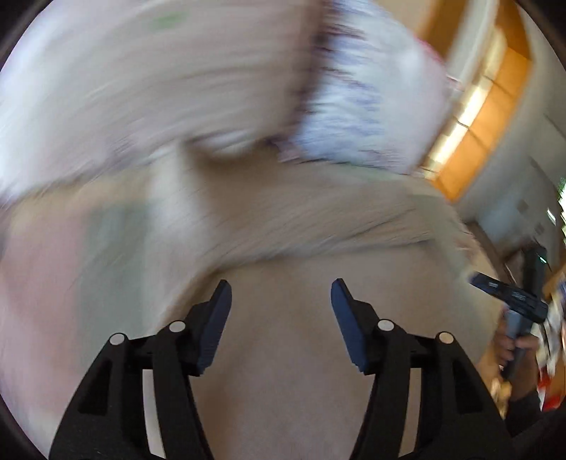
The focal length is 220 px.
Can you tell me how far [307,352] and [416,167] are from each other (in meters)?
0.59

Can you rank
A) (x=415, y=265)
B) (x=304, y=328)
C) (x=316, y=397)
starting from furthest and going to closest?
(x=415, y=265), (x=304, y=328), (x=316, y=397)

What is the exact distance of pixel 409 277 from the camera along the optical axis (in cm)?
25.5

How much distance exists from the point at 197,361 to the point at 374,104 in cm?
47.8

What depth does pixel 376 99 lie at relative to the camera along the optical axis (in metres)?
0.35

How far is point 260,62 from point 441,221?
50.3 cm

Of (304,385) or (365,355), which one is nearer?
(365,355)

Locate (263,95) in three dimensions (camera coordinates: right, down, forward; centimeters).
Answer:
(-2.0, -19.0, 25.4)

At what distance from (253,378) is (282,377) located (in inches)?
0.91

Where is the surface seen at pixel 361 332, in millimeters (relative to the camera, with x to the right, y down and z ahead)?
(31, 37, 72)

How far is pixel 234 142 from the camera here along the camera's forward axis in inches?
11.24

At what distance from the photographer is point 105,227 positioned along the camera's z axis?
173 millimetres

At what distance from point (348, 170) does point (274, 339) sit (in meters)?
0.36

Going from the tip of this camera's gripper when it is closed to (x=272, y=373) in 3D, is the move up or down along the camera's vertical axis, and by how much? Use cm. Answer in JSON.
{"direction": "down", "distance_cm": 7.1}

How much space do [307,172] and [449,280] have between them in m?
0.32

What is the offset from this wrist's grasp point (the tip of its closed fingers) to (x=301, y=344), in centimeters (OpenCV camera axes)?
(1.9, 5.6, 3.4)

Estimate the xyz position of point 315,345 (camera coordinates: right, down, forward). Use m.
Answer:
(0.032, 0.094, 0.167)

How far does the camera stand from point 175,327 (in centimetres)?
7.2

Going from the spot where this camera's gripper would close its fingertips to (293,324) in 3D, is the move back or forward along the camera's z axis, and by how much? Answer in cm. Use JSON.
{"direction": "forward", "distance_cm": 4.5}

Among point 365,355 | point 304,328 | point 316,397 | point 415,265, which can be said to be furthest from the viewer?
point 415,265

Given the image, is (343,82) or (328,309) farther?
(343,82)

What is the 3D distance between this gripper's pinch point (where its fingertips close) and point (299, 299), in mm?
70

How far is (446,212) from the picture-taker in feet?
1.50

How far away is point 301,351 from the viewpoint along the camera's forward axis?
16.0 cm

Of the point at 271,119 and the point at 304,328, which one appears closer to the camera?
the point at 304,328

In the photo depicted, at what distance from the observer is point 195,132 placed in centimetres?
24.8

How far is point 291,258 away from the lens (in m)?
0.22
